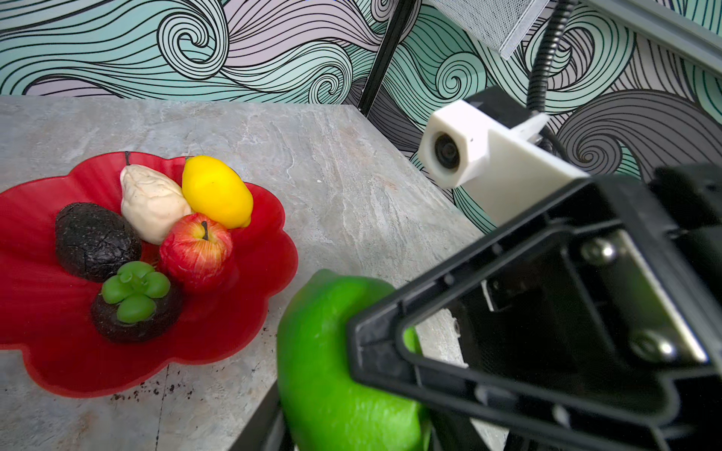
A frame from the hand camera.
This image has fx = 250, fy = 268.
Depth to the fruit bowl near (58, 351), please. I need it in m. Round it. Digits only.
0.18
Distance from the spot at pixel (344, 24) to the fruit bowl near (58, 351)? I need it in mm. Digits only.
716
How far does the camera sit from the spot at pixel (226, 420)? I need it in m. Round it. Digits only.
0.22
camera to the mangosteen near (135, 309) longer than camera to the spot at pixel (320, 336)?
yes
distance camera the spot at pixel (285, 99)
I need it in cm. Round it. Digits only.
64
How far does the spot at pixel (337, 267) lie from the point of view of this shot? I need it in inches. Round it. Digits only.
15
